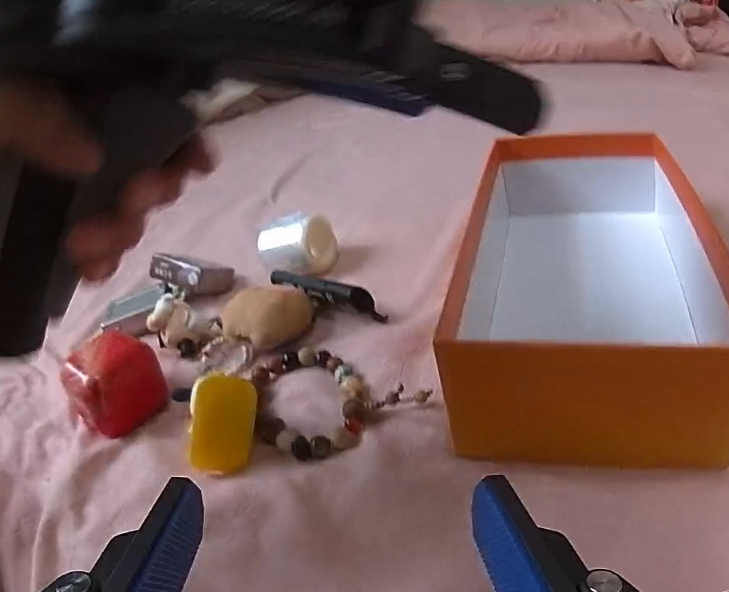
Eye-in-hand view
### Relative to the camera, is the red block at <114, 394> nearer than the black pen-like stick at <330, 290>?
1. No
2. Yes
2

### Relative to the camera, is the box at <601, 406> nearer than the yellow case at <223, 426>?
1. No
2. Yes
2

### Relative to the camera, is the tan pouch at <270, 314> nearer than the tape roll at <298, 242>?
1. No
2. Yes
2

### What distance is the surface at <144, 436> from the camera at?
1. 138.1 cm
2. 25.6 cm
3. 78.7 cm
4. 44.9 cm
2

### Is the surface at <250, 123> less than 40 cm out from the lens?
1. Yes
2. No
2

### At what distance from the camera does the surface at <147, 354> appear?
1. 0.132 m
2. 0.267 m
2

